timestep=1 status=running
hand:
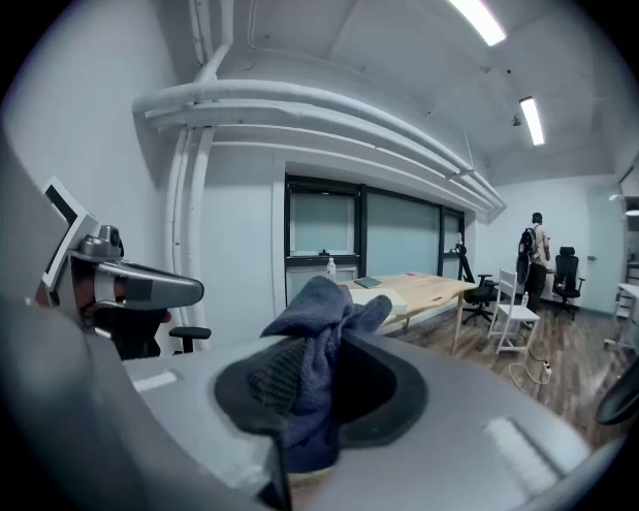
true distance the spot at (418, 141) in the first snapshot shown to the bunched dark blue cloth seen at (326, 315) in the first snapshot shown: 170.5 centimeters
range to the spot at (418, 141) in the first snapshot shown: 108.0 centimeters
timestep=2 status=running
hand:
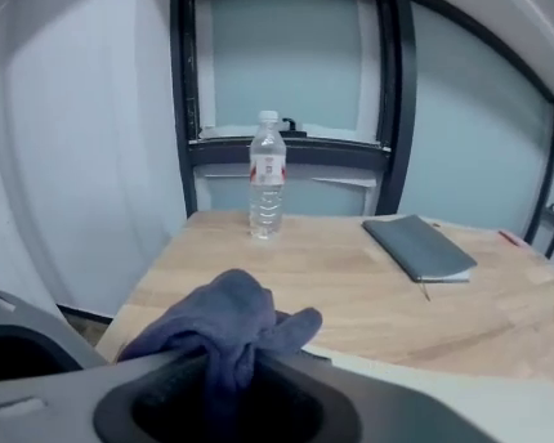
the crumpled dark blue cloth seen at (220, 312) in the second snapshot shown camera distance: 9.5 centimeters
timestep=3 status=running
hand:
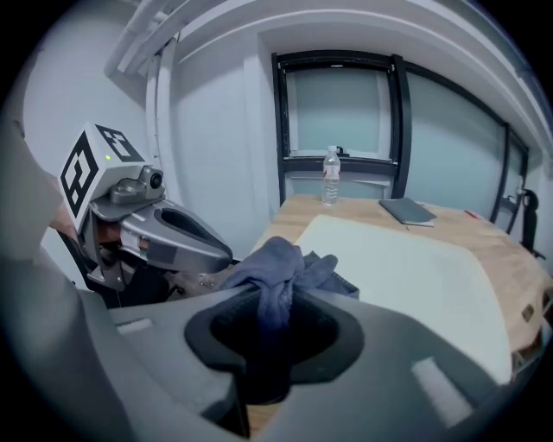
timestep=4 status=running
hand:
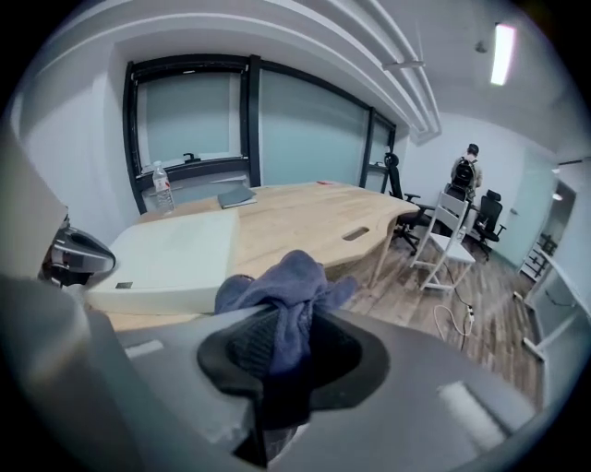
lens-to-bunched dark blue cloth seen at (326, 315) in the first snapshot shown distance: 10.2 centimeters
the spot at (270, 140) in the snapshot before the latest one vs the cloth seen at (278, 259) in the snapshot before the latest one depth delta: 65.9 centimeters
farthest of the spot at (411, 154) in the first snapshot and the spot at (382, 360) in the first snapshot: the spot at (411, 154) in the first snapshot
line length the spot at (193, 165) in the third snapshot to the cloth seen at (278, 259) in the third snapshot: 111.0 centimeters
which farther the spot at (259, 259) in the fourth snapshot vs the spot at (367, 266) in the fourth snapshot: the spot at (367, 266) in the fourth snapshot
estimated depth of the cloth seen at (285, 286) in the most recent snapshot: 10.4 centimeters
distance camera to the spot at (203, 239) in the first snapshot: 109.5 centimeters
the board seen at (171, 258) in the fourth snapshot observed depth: 17.1 centimeters
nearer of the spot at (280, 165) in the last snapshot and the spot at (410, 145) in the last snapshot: the spot at (280, 165) in the last snapshot
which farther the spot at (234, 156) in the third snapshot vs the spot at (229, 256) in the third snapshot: the spot at (234, 156) in the third snapshot
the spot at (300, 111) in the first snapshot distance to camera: 89.3 centimeters
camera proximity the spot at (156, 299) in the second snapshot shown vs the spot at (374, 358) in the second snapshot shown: the spot at (374, 358) in the second snapshot shown
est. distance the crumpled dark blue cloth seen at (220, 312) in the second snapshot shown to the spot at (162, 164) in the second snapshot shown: 67.6 centimeters
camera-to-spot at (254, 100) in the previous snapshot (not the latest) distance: 56.9 centimeters
